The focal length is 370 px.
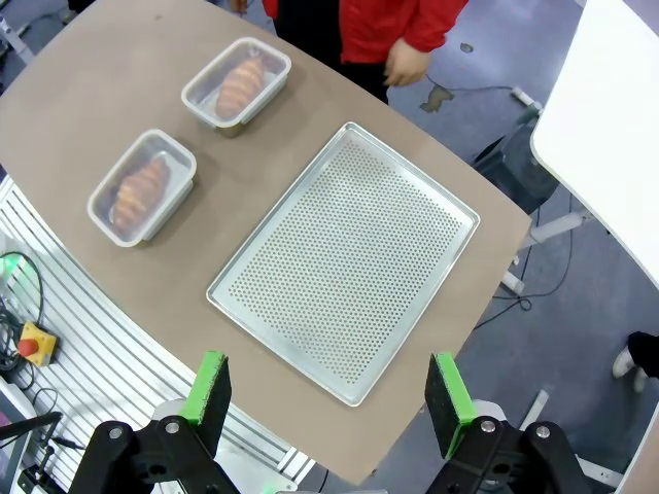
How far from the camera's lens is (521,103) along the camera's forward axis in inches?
70.72

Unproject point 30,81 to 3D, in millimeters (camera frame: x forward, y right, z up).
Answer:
(629, -743, 427)

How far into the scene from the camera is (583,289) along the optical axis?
62.93 inches

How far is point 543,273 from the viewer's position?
1.582 m

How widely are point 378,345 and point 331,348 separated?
7.8cm

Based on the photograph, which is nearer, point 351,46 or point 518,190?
point 351,46

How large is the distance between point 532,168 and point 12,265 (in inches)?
65.38

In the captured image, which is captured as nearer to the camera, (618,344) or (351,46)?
(351,46)

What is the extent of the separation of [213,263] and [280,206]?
0.149 metres

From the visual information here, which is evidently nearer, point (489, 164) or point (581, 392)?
point (489, 164)

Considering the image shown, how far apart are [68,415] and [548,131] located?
1271 mm

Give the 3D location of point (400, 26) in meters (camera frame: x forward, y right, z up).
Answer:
(0.643, 0.140, 0.458)

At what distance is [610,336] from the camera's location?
1575mm

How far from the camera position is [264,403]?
1.853 feet

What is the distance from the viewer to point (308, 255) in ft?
2.017

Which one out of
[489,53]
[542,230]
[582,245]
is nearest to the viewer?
[542,230]

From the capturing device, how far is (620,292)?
1627 millimetres

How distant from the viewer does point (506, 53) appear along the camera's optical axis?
1.867 meters

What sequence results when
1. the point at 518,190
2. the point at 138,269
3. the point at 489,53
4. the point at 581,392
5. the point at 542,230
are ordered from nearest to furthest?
the point at 138,269, the point at 542,230, the point at 518,190, the point at 581,392, the point at 489,53

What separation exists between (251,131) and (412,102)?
4.325 ft

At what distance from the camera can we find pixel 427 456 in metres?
1.435

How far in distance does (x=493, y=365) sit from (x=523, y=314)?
27.7 cm

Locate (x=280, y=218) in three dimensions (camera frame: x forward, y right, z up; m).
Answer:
(0.621, -0.084, 0.060)
